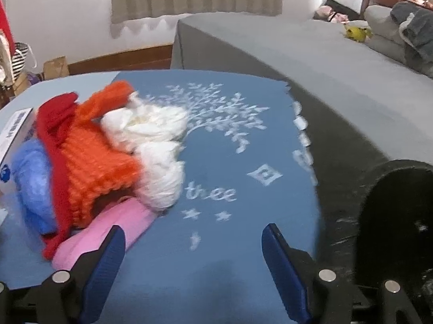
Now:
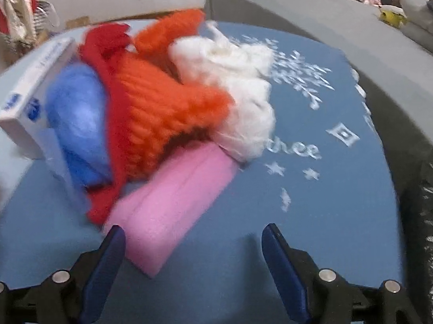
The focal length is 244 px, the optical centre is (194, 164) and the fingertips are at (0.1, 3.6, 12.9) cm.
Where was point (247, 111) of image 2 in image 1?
[154, 172]
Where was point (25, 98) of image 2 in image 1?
out of view
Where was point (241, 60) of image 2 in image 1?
[156, 126]
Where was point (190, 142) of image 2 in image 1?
[121, 197]
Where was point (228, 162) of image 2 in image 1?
[146, 212]
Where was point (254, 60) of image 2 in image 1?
[168, 124]
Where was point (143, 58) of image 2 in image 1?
[84, 127]
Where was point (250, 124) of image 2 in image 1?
[156, 183]
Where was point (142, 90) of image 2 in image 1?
[76, 160]
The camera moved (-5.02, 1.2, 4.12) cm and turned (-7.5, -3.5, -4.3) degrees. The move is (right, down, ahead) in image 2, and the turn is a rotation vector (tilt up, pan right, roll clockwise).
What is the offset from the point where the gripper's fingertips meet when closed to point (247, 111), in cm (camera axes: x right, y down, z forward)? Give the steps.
Match in image 1: (154, 172)
Lens distortion: small
With the camera's turn undone = (154, 172) rotated by (7.5, 3.5, 4.3) degrees = (170, 138)
Shift in x = 170 - 247 = -77 px
Pixels from centre = 170 - 194 = -24 px
Depth = (focal length * move right - pixels from centre * move ahead) / shift = (244 * (-5.02) - (-24) * 4.12) / (-77) = (-1224.88 - (-98.88)) / (-77) = -1126 / (-77) = 14.6 cm
Right of the camera: about 3.3 cm
Down from the camera: about -3.3 cm
From the fingertips = (right, down, depth) - fingertips = (3.3, -3.3, 14.6) - (0.1, 3.6, 12.9) = (3.2, -6.9, 1.7) cm
Between the fingers? no
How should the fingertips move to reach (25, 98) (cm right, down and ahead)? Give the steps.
Match in image 1: out of view, so can't triangulate
Depth: about 13.9 cm
Right of the camera: about -12.1 cm
Down from the camera: about -4.7 cm
From the fingertips = (right, down, depth) - fingertips = (-12.1, -4.7, 13.9) - (0.1, 3.6, 12.9) = (-12.2, -8.3, 1.0) cm
Between the fingers? no
